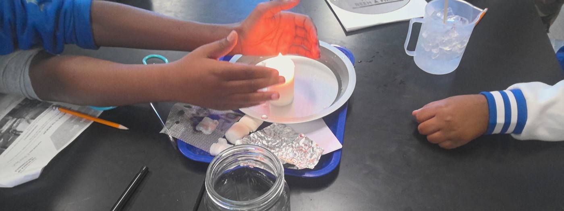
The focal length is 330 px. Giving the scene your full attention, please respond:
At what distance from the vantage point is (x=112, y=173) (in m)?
0.56

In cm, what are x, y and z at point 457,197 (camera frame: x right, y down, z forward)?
(28, 14, 52)

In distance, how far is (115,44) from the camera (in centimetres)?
76

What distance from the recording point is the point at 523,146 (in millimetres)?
584

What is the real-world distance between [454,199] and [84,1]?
0.80 meters

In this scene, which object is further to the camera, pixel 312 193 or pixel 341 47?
pixel 341 47

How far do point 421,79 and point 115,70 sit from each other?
626 mm

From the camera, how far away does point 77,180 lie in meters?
0.56

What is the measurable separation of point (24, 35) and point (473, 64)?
91 centimetres

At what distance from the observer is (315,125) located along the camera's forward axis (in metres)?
0.63

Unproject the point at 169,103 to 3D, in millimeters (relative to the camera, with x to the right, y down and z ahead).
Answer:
(-229, -5, 677)

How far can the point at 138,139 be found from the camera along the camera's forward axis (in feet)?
2.00

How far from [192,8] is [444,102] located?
0.69 metres

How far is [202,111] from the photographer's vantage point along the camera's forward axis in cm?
64

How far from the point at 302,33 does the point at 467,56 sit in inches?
14.9

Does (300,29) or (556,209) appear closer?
(556,209)

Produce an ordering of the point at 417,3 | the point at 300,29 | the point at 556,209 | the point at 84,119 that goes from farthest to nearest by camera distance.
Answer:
the point at 417,3, the point at 300,29, the point at 84,119, the point at 556,209

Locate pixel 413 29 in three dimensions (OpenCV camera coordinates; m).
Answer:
(0.34, -0.20, 0.85)

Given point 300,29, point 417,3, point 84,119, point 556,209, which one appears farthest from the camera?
point 417,3

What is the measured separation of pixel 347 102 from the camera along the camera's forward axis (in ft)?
2.20

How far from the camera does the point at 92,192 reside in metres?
0.54

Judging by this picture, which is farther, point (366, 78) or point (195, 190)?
point (366, 78)

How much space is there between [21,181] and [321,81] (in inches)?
22.6
